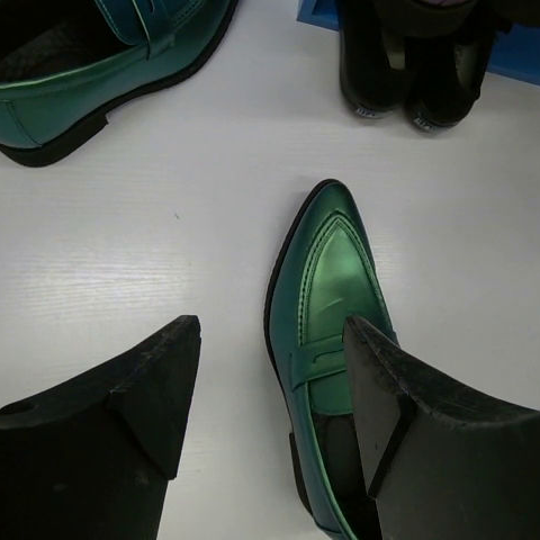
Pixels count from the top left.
### To approach the dark green leather-look loafer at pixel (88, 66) from its side facing toward the gripper, should you come in from the right or left, in the camera's view?
[1] left
[2] right
2

### A lid slides in horizontally and hides the dark green leather-look loafer only after hiding the black shoe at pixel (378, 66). From which side of the image does it enter: left or right?
[1] right
[2] left
1

